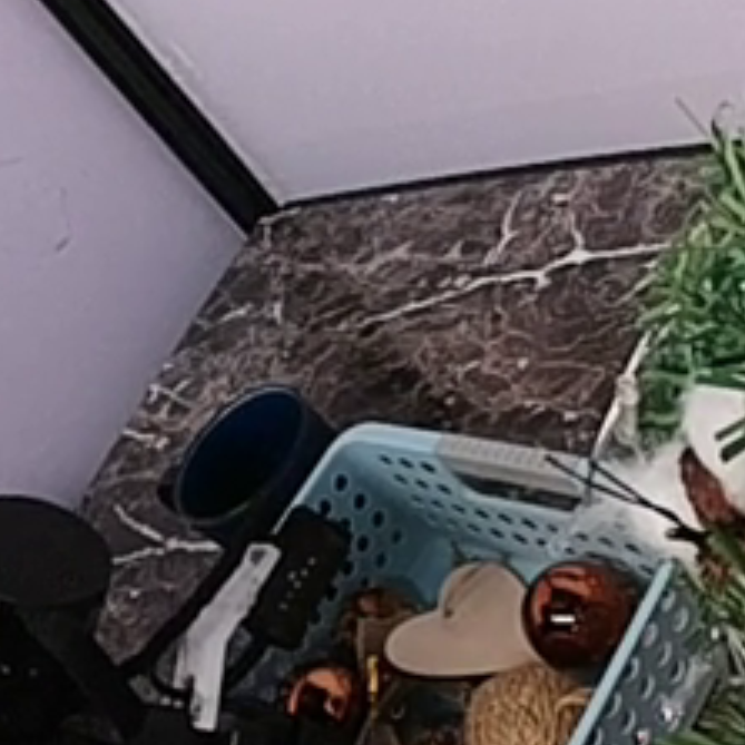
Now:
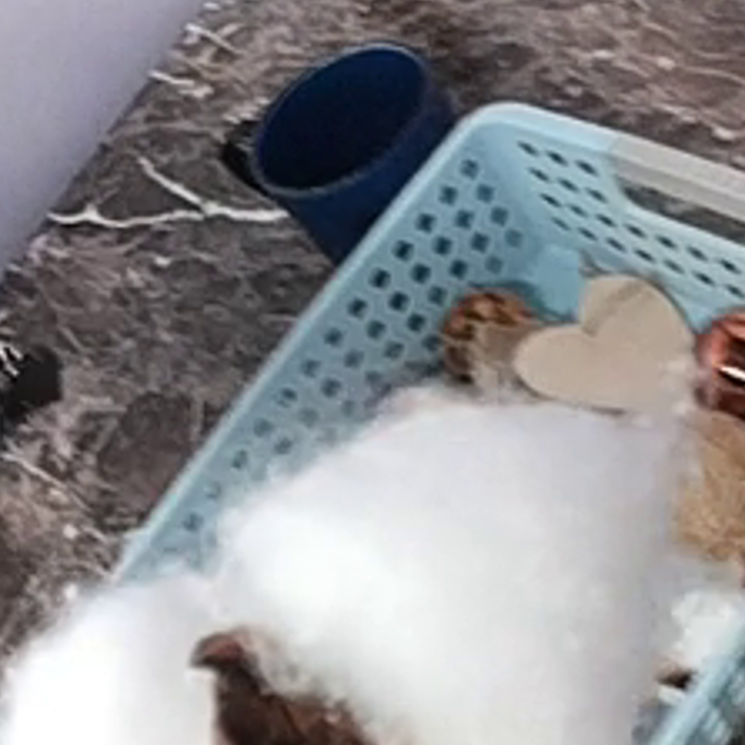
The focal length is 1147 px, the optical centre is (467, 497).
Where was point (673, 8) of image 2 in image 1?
[528, 313]
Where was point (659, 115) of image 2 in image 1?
[518, 410]
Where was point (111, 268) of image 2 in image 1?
hidden
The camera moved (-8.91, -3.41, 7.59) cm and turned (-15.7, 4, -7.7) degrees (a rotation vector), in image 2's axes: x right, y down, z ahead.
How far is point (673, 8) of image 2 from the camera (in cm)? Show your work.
Same point in image 1: (528, 313)
Lens distortion: too large to triangulate
Depth by eye ≈ 54.7 cm
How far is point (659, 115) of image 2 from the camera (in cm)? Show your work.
Same point in image 1: (518, 410)
Lens distortion: too large to triangulate
Depth by eye ≈ 51.9 cm
